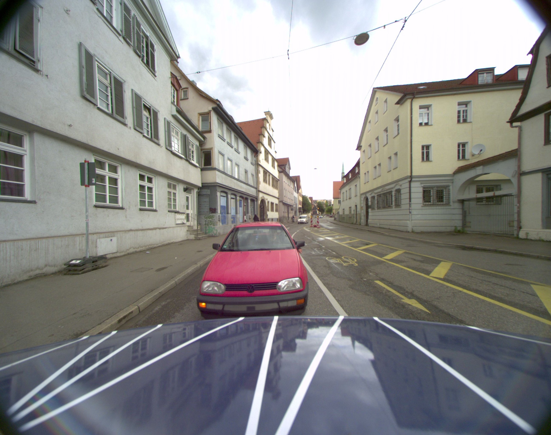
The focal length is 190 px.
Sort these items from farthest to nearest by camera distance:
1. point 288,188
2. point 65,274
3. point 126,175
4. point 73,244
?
point 288,188
point 126,175
point 73,244
point 65,274

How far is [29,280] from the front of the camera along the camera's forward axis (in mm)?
4448

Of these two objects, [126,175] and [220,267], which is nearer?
[220,267]

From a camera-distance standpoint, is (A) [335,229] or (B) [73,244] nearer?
(B) [73,244]

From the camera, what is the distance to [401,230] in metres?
16.6

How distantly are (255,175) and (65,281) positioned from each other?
20.1 metres

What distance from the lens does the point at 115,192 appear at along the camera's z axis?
7.08 m

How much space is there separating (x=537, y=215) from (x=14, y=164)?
20.1 metres

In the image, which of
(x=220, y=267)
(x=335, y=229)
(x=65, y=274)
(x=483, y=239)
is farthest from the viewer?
(x=335, y=229)

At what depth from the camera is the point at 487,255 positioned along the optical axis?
7.96 m

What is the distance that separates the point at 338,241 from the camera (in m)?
12.3

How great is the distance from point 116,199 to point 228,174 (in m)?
10.5

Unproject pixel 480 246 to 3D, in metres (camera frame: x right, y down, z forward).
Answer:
(9.87, 1.31, 9.35)

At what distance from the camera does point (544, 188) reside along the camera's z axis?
376 inches

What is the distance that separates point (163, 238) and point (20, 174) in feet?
17.9

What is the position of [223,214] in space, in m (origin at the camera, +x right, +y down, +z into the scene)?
(-4.26, -0.41, 15.55)

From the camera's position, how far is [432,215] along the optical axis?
15.4m

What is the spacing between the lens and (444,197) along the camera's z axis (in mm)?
15165

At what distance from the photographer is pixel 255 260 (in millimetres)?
3378

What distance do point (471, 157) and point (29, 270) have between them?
932 inches

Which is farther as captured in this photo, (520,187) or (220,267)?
(520,187)

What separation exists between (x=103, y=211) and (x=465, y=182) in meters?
21.2

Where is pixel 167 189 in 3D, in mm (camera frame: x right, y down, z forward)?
(-5802, -1588, 10278)
